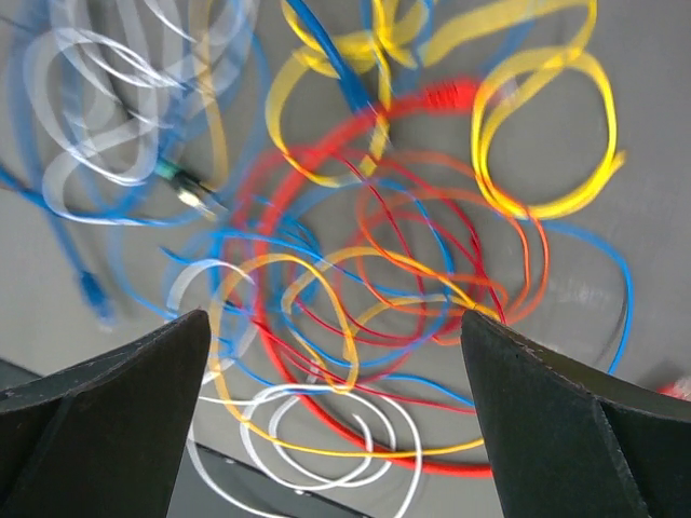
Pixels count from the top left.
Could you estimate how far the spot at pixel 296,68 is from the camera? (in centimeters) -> 23.0 cm
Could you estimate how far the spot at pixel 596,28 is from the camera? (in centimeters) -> 19.1 cm
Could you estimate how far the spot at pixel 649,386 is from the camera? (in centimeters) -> 21.3 cm
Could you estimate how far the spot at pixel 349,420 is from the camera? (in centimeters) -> 26.3 cm
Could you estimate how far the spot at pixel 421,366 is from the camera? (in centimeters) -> 24.4 cm
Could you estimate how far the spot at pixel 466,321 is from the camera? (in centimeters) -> 14.4 cm
